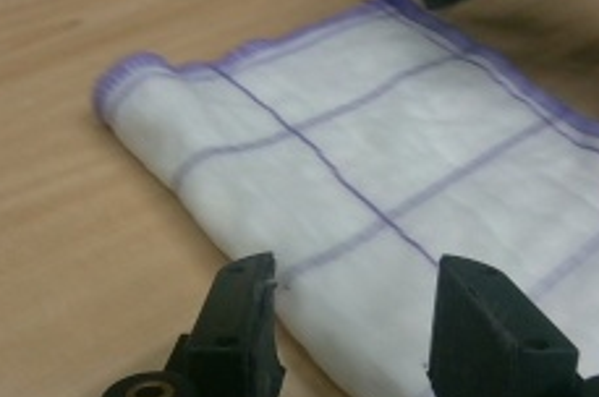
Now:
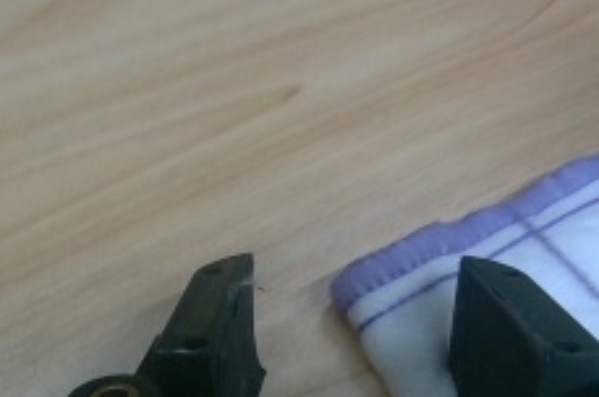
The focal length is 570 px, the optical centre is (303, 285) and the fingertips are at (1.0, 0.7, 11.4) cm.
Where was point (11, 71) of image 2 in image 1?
out of view
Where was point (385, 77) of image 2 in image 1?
[142, 12]
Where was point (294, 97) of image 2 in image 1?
[76, 26]
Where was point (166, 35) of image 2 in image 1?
out of view
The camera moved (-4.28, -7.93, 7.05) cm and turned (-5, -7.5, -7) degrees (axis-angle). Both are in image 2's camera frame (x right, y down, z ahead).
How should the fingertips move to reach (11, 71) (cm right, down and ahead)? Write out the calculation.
In image 1: out of view, so can't triangulate
Depth ≈ 14.6 cm
Right of the camera = (x - centre x) * depth / focal length = (11 - 303) * 14.6 / 570 = -7.5 cm
Down from the camera = (y - centre y) * depth / focal length = (71 - 285) * 14.6 / 570 = -5.5 cm
Offset = (right, down, depth) - fingertips = (-7.5, -5.5, 14.6) - (1.0, 0.7, 11.4) = (-8.5, -6.2, 3.2) cm
Between the fingers? no
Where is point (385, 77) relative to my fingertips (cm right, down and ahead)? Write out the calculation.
In image 1: (142, 12)
Lens distortion: small
Without the rotation = (142, 12) rotated by (5, 7.5, 7) degrees = (252, -58)
Parallax in y = -58 - 77 = -135 px
Pixels from centre = -58 - 285 = -343 px
Depth = (focal length * move down - pixels from centre * move ahead) / parallax = (570 * (-7.93) - (-343) * 7.05) / (-135) = (-4520.1 - (-2418.15)) / (-135) = -2101.95 / (-135) = 15.6 cm
Right of the camera = (x - centre x) * depth / focal length = (385 - 303) * 15.6 / 570 = 2.2 cm
Down from the camera = (y - centre y) * depth / focal length = (77 - 285) * 15.6 / 570 = -5.7 cm
Offset = (right, down, depth) - fingertips = (2.2, -5.7, 15.6) - (1.0, 0.7, 11.4) = (1.2, -6.4, 4.2) cm
Between the fingers? no
